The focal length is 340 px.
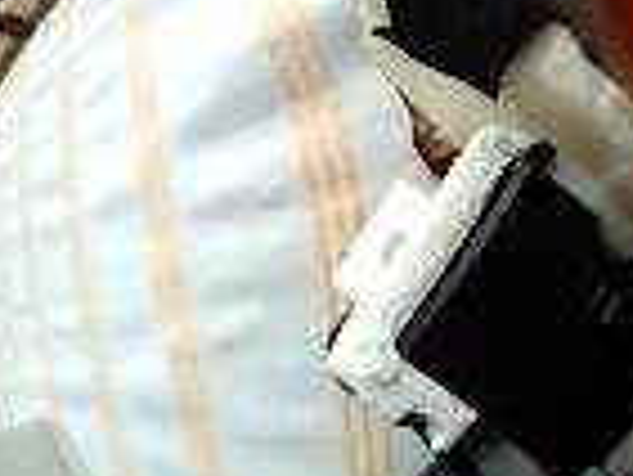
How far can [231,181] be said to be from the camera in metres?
0.105

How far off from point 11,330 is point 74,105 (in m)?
0.178

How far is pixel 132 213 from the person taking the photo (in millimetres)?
125

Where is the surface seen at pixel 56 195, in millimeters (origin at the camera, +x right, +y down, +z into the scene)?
(-138, -27, 152)

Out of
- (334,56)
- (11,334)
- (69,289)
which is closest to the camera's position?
(334,56)

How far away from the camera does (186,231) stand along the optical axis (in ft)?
0.370

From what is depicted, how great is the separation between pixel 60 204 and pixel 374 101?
0.161m

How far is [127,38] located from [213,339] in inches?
5.36

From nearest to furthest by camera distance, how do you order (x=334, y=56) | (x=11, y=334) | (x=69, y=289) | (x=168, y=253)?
(x=334, y=56) → (x=168, y=253) → (x=69, y=289) → (x=11, y=334)

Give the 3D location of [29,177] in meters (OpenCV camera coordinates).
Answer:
(-0.176, -0.043, 0.168)

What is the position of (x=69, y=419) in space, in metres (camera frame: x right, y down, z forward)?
(-0.147, 0.108, 0.154)

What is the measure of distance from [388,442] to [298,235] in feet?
0.209

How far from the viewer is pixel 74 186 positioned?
0.144 metres

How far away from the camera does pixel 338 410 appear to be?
3.58 inches

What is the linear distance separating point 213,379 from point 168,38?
5.18 inches

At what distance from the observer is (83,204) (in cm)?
14.0

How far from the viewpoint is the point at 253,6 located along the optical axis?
102 millimetres

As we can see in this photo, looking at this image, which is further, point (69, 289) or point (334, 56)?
point (69, 289)

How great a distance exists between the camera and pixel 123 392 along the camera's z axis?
13.0 cm

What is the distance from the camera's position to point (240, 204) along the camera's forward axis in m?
0.104

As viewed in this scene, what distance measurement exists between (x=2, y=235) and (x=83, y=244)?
0.131m

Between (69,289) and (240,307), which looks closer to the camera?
(240,307)

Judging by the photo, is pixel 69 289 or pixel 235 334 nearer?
pixel 235 334
